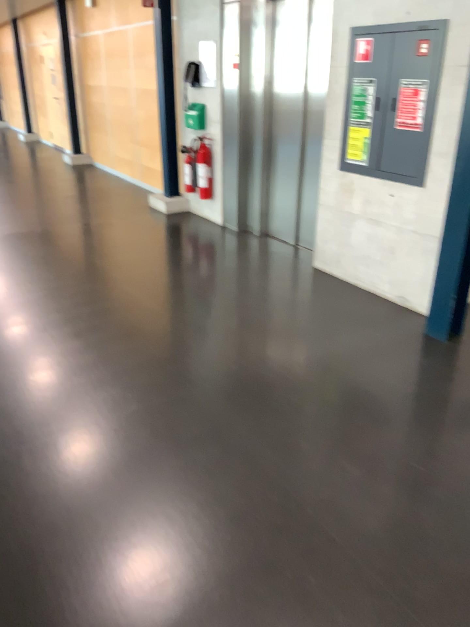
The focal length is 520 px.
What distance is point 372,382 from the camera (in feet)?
9.25

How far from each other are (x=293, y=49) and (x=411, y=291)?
7.93 ft

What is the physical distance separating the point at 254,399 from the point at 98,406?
2.56 ft

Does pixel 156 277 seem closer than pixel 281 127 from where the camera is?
Yes

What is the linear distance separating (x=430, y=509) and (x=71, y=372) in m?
1.92

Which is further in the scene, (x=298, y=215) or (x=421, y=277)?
(x=298, y=215)

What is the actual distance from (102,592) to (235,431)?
930mm

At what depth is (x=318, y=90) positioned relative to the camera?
4441 millimetres

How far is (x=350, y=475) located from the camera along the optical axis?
84.8 inches

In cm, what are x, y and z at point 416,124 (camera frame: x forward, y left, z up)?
(332, -115, 115)

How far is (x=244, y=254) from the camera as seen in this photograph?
4.83 meters

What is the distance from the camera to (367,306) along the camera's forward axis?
12.3 feet

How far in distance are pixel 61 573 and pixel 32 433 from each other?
81 cm

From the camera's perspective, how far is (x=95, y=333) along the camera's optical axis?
11.0 ft

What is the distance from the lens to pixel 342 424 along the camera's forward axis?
2475 millimetres

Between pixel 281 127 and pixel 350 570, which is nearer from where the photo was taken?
pixel 350 570

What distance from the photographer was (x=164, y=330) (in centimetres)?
337

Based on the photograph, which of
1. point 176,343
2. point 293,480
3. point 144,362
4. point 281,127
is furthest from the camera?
point 281,127

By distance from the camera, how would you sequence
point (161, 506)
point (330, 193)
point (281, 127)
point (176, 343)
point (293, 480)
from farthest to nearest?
point (281, 127)
point (330, 193)
point (176, 343)
point (293, 480)
point (161, 506)

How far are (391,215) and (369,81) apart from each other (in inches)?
36.2

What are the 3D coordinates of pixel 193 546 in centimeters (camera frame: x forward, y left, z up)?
(183, 14, -83)

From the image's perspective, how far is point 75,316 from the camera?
3.58 metres

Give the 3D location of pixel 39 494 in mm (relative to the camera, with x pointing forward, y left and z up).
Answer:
(2043, 759, -733)
